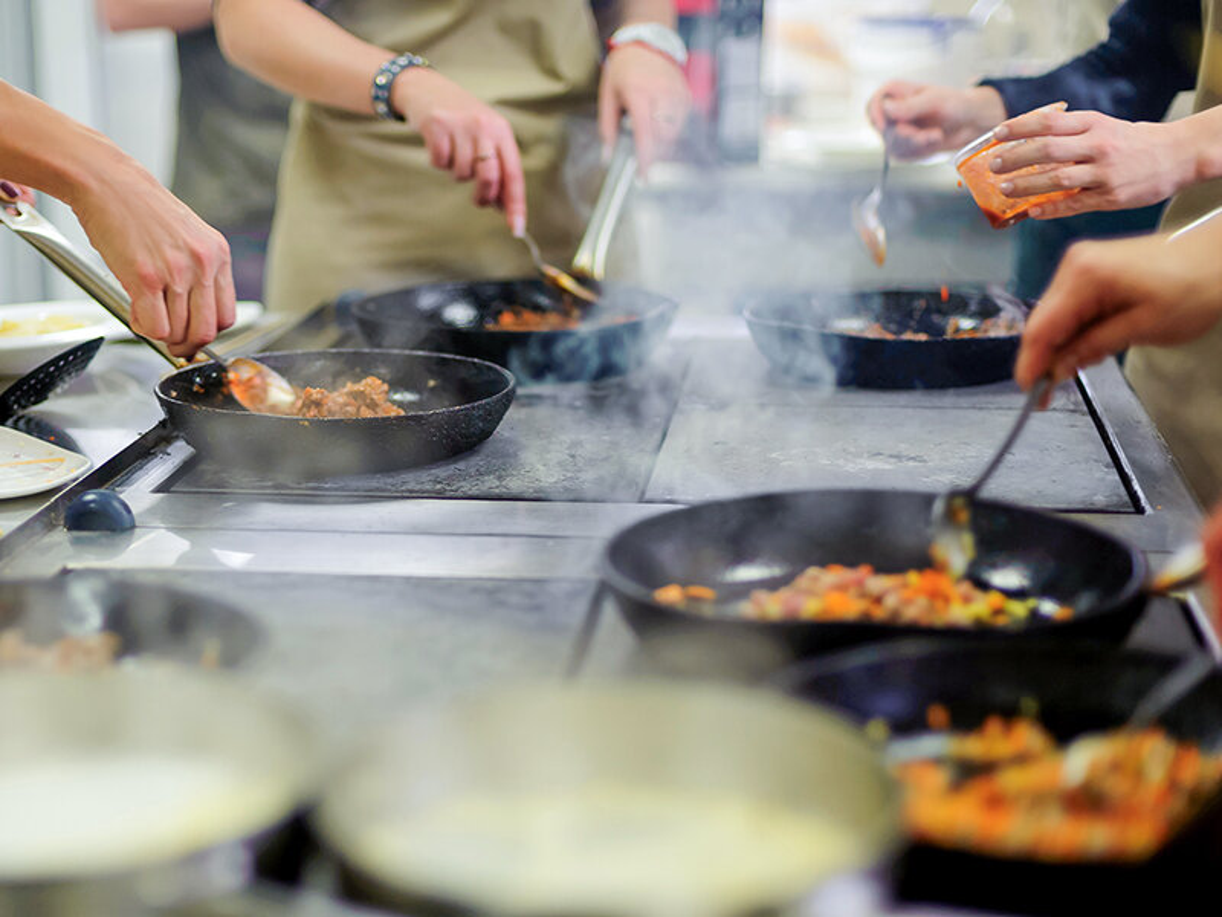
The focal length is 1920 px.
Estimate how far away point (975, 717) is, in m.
0.921
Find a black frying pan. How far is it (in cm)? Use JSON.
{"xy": [850, 541], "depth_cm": 112.7}
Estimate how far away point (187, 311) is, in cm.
124.7
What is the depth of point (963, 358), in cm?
145.4
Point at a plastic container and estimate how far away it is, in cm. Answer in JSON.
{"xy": [993, 181], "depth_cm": 135.0}
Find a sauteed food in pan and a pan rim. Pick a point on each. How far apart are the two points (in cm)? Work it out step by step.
Sauteed food in pan: pixel (877, 598), depth ~ 103.3 cm
Pan rim: pixel (869, 625), depth ~ 95.7 cm
Offset across the image ~ 1.7 cm
Depth offset = 103.3 - 95.7 = 7.6 cm
Distance = sqrt(offset across the image**2 + depth offset**2) = sqrt(1.7**2 + 7.6**2) = 7.8 cm
